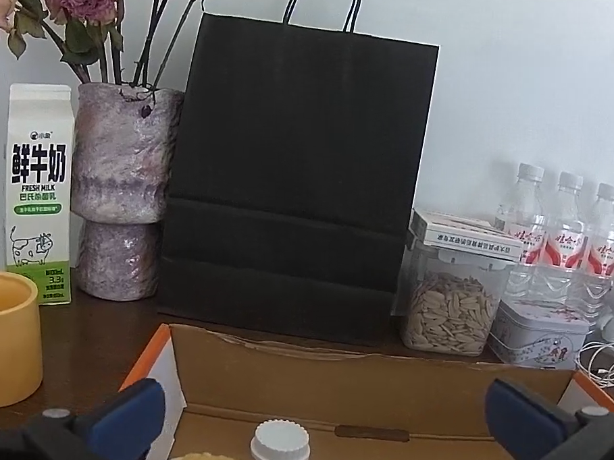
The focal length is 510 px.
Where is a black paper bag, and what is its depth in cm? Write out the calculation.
Position in the image: (296, 179)
Endpoints: (182, 120), (418, 163)
Size in pixels = √((418 − 182)² + (163 − 120)²) = 240 px
Actual size ≈ 24.7 cm
Distance from the camera = focal length × actual size ÷ size in pixels = 510 × 24.7 ÷ 240 = 52.5 cm
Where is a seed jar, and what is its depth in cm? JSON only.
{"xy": [454, 301], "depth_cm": 53.5}
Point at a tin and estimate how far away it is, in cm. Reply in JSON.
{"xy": [542, 341], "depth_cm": 53.2}
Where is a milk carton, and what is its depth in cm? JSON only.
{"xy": [39, 193], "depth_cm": 45.2}
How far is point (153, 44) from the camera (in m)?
0.551
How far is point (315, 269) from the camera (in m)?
0.531
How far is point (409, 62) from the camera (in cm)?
47.9
